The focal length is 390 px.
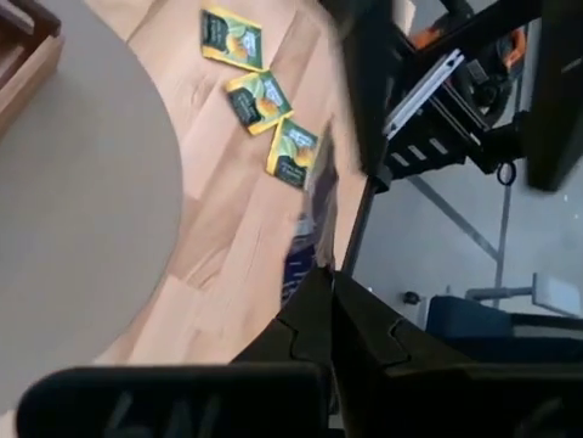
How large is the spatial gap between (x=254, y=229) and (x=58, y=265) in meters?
0.190

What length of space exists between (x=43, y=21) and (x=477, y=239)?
235.6 cm

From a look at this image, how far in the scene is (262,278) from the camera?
16.88 inches

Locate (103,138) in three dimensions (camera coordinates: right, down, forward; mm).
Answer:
(-169, -73, 354)

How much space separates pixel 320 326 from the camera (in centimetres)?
7.2

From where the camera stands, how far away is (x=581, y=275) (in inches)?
120.17

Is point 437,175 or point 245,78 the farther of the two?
point 437,175

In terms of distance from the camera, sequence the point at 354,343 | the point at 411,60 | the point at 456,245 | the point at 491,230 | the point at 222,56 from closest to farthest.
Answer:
1. the point at 354,343
2. the point at 222,56
3. the point at 411,60
4. the point at 456,245
5. the point at 491,230

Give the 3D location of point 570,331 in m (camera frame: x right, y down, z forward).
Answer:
(0.727, 0.293, 1.011)

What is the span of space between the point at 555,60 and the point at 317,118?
1.374 feet

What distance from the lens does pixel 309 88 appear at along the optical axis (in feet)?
1.700

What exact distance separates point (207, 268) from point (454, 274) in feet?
6.337

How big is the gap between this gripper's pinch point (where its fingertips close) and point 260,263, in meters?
0.325

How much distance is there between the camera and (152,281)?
14.09 inches

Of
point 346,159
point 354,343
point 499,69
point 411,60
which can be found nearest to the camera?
point 354,343

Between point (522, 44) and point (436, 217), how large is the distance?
85.9 centimetres

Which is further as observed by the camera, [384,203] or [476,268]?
[476,268]

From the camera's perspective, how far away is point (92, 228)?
336 mm

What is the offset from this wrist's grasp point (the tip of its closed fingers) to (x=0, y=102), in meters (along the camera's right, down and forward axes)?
(-0.211, -0.100, 0.161)

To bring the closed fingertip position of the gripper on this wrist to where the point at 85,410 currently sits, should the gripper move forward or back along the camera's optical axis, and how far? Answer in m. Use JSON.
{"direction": "back", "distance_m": 0.074}

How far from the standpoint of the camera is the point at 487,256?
2291 mm

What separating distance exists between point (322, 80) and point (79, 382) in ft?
1.786

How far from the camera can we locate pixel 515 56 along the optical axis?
5.159 feet

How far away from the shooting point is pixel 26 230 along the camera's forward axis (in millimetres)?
307

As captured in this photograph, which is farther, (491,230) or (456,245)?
(491,230)

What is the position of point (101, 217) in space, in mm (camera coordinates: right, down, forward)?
(-166, -2, 342)

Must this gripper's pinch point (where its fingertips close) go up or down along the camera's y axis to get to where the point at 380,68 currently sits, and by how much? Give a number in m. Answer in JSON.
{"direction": "up", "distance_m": 0.058}
